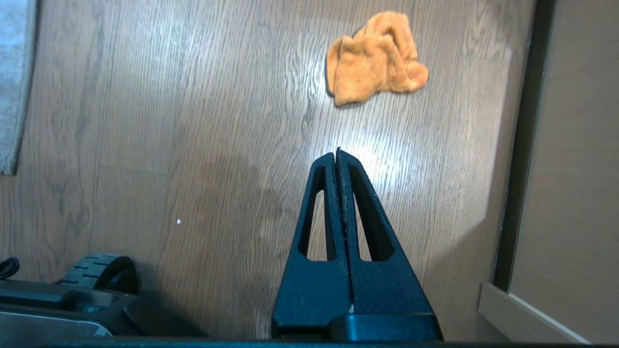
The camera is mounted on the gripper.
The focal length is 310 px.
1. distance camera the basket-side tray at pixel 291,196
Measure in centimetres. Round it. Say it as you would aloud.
No basket-side tray visible
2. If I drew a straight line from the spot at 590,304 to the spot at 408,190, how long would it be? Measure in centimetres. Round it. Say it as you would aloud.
Twenty-nine centimetres
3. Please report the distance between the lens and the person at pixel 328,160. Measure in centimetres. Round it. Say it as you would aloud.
Not in the image
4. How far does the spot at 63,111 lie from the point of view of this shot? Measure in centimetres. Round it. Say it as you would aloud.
Fifty-seven centimetres
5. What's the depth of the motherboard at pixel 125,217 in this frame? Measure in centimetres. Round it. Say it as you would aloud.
Not in the image
